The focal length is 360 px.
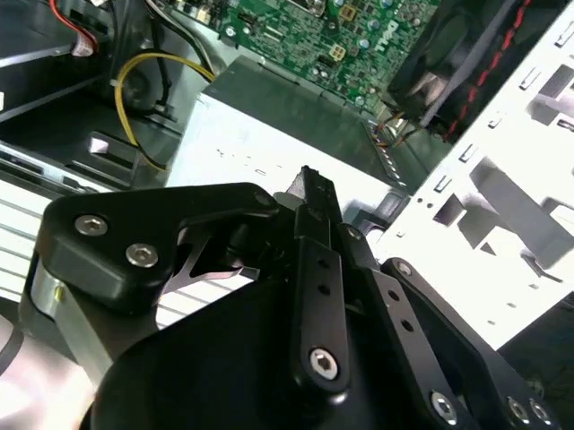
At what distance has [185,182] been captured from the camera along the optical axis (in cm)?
22.7

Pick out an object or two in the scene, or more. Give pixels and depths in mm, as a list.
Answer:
- fan (458,55): 200 mm

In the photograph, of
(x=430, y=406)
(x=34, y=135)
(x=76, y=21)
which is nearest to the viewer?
(x=430, y=406)

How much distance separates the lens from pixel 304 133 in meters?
0.225

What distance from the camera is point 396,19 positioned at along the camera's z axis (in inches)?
11.69

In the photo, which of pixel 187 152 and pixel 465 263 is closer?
pixel 187 152

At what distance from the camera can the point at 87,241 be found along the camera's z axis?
7.2 centimetres

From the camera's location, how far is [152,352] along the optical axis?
0.199 feet

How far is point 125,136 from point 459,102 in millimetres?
262

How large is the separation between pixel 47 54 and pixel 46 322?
236mm

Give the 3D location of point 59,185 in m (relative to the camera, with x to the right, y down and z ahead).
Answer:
(-0.143, -0.017, 0.222)

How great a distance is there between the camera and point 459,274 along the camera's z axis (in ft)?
1.510

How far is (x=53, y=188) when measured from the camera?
0.731ft

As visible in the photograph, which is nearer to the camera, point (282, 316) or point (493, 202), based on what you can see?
point (282, 316)

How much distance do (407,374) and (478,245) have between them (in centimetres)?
35.9

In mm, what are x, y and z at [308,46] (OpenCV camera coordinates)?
(20, -146, 311)

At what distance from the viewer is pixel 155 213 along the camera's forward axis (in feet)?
0.291

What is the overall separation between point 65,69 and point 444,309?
1.004ft
